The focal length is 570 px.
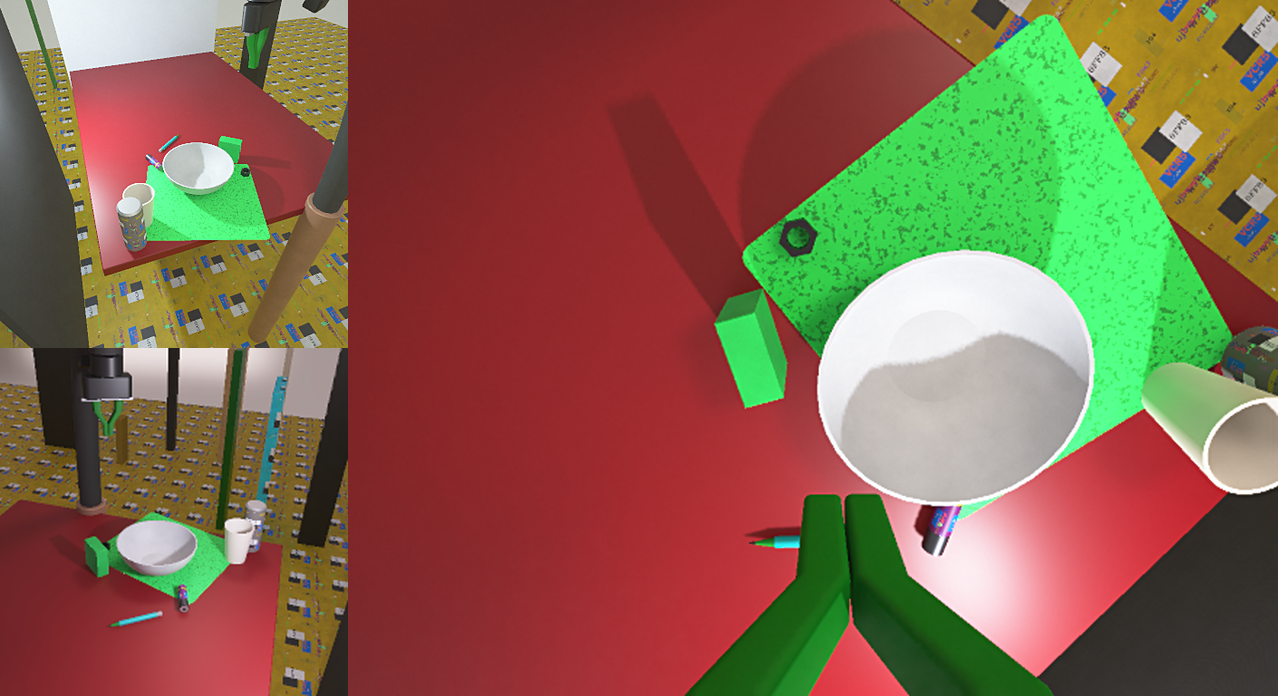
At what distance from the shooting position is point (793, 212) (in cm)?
43.4

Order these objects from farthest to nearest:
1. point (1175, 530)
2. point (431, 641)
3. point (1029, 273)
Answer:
point (431, 641), point (1175, 530), point (1029, 273)

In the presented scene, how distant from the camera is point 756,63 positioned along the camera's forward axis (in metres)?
0.40

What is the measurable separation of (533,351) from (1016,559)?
470 mm

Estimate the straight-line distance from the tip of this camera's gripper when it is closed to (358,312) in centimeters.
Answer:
49.1

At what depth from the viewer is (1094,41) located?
1.22 m

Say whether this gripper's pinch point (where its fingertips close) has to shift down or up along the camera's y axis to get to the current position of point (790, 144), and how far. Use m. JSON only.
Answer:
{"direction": "up", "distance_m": 0.193}

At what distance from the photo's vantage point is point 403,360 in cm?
47.1

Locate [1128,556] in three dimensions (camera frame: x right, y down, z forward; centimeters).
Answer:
(29.6, 19.6, 53.8)

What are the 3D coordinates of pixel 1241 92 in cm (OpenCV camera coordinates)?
(94.3, -56.0, 125.7)

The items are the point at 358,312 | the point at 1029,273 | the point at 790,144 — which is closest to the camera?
the point at 1029,273

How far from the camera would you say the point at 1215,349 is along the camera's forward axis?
0.47m

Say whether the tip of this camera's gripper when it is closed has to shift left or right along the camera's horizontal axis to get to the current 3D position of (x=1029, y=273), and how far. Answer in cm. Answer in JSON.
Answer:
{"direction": "right", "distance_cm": 14.0}

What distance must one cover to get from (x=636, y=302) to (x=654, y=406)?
92 mm

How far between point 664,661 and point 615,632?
0.06 meters

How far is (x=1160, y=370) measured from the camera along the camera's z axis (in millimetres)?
471

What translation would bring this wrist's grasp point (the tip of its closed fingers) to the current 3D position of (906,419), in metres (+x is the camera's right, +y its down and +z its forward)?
(0.071, 0.017, 0.334)

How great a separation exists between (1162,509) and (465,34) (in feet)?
2.23

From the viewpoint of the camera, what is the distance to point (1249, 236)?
135.9 cm

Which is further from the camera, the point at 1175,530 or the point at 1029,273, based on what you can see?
the point at 1175,530

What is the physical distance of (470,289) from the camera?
1.483 feet

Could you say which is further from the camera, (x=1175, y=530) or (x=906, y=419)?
(x=1175, y=530)

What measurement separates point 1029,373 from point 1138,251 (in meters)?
0.12

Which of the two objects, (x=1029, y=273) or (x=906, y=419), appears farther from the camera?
(x=906, y=419)

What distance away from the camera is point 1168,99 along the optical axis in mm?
1260

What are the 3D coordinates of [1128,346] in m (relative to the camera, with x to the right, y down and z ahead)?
(0.259, -0.002, 0.470)

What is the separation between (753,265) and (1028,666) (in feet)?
1.60
